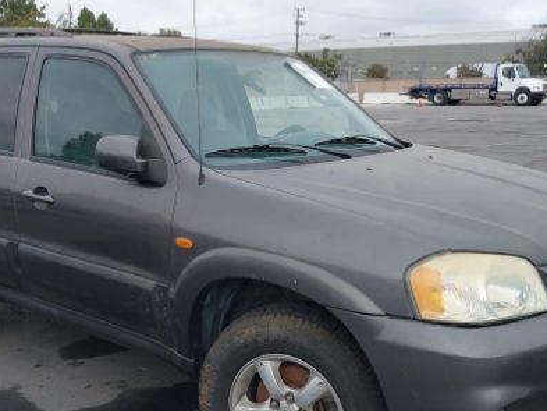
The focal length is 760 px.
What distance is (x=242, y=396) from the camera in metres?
3.02

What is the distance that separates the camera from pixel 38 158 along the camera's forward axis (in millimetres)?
3807

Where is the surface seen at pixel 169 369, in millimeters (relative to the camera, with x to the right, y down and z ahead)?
(-599, 942, 4284)

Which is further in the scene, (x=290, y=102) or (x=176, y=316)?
(x=290, y=102)

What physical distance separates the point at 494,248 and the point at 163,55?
6.18 feet

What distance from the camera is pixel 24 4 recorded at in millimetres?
64869

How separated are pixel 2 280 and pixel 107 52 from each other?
4.67 feet

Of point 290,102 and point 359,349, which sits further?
point 290,102

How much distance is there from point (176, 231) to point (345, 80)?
7349 cm

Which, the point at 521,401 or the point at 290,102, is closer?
the point at 521,401

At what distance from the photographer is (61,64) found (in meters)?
3.84

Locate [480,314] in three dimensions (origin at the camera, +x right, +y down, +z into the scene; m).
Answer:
(0.69, 0.36, 2.53)

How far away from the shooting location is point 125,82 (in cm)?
347

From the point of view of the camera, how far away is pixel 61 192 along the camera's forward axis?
11.8ft

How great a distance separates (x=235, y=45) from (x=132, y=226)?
146cm

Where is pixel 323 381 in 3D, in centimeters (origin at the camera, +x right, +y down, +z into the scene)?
(18, 64, 275)

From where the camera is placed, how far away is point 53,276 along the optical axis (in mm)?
3709

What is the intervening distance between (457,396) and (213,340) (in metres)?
1.17

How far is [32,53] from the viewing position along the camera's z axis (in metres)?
4.01

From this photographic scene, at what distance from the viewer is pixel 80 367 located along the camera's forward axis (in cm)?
433

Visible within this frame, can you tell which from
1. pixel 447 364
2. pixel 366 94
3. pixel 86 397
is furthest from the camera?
pixel 366 94

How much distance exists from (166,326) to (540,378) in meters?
1.55

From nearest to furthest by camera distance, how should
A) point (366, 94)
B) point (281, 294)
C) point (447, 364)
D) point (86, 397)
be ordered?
point (447, 364) < point (281, 294) < point (86, 397) < point (366, 94)
